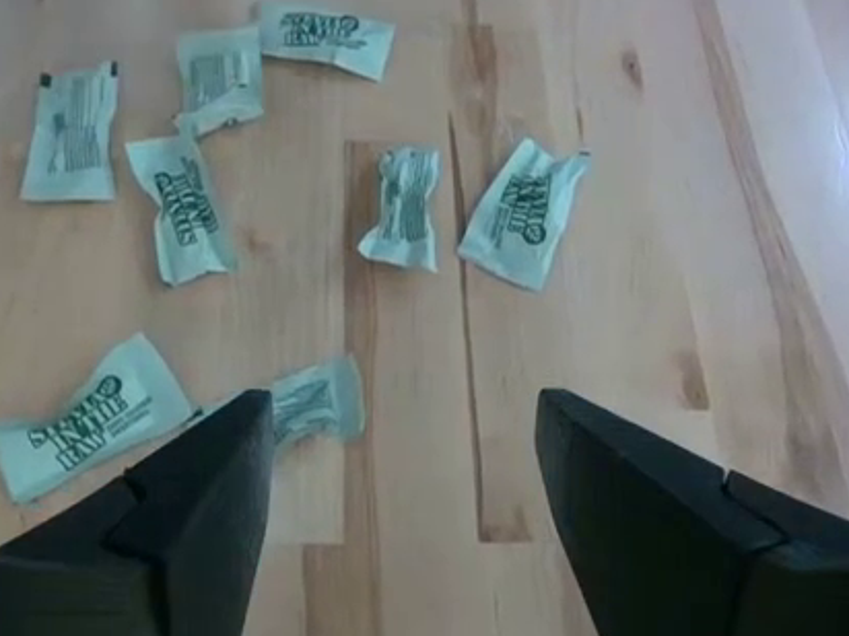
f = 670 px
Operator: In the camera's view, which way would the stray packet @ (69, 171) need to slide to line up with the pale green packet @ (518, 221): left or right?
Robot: right
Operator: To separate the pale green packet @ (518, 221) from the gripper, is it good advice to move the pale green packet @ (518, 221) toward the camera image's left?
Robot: no
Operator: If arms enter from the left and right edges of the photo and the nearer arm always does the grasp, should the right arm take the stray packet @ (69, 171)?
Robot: no
